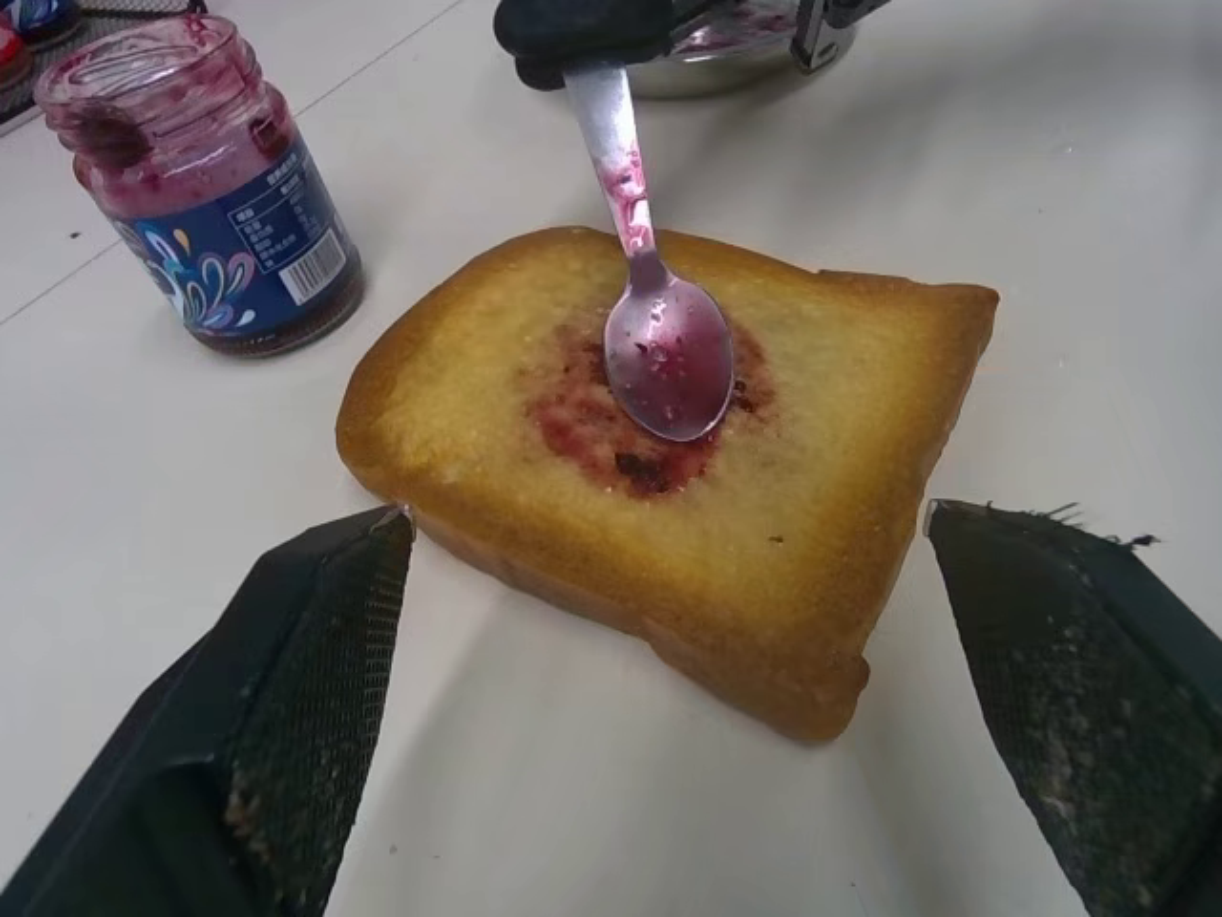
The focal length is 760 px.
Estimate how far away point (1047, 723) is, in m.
0.076
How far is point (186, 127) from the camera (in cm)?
17.8
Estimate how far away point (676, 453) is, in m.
0.155
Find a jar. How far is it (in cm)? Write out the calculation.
Location: (193, 161)
Edge pixels: (120, 235), (300, 139)
Span in pixels = √((300 - 120)² + (235 - 139)²) = 204 px
True span ≈ 5.3 cm
Distance from the camera = focal length × true span / span in pixels = 760 × 5.3 / 204 = 19.7 cm
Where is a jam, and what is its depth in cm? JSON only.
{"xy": [575, 411], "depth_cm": 16.8}
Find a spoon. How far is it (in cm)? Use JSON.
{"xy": [669, 348], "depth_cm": 16.2}
